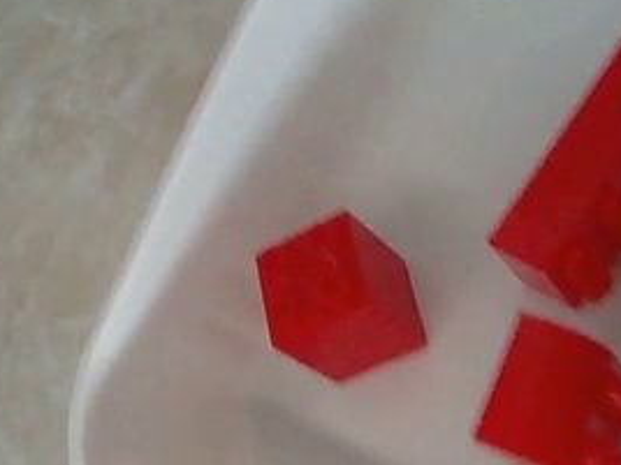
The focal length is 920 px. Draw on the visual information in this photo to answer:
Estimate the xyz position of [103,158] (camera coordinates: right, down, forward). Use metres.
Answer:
(-0.087, -0.031, 0.389)

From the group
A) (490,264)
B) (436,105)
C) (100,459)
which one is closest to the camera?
(100,459)

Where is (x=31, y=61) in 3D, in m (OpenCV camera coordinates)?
(-0.134, -0.081, 0.448)

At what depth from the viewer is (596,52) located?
28.1 cm

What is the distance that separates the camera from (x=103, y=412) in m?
0.25

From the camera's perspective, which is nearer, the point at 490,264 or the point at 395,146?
the point at 490,264

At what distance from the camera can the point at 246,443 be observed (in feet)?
0.94

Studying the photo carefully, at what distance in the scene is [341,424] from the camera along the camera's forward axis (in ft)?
0.90

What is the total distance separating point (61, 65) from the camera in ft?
1.42

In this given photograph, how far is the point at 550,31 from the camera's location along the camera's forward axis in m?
0.29

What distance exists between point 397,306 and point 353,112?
7.9cm

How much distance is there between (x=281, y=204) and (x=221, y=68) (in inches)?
1.91

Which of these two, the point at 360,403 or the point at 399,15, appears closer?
the point at 360,403

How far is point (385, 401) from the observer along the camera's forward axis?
10.64 inches

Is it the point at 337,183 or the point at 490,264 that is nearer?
the point at 490,264

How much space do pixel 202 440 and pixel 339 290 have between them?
0.07 metres

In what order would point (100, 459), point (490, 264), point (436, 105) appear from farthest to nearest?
point (436, 105) → point (490, 264) → point (100, 459)

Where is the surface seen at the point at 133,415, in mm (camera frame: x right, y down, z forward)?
(-50, 52, 253)

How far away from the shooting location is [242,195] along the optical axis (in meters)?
0.28

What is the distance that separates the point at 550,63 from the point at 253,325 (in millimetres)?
122

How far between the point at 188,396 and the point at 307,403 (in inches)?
1.48

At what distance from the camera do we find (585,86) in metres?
0.28

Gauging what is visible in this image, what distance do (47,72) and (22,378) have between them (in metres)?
0.15
